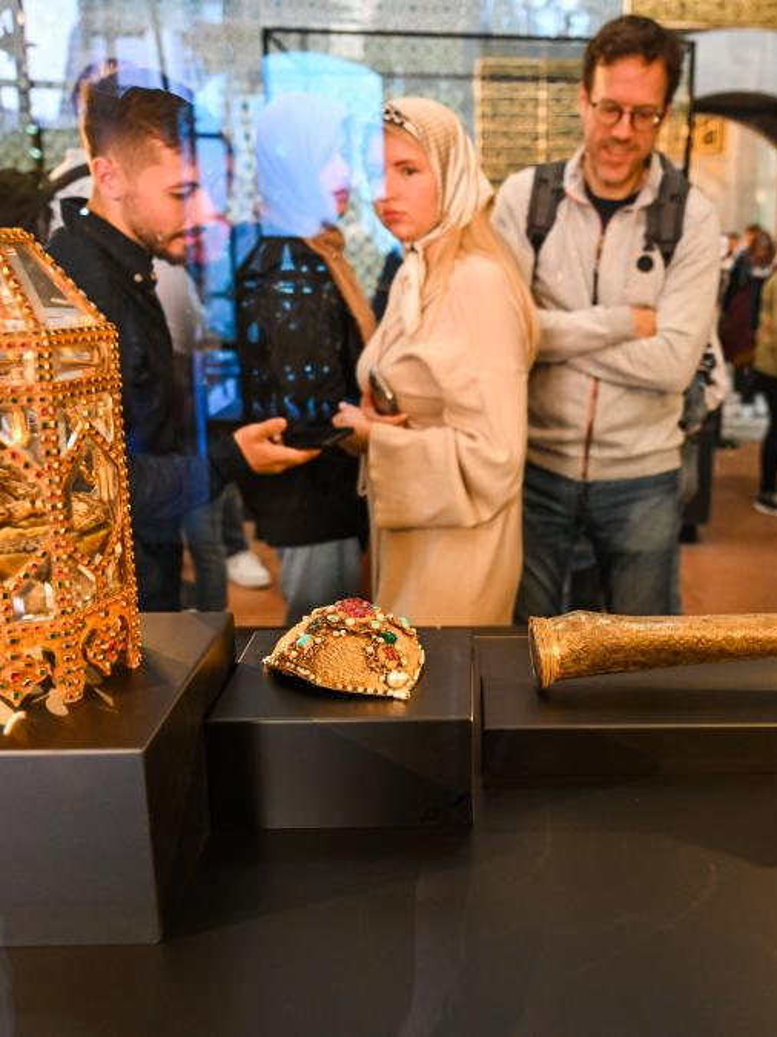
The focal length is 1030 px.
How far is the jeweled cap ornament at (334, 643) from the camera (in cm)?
122.1
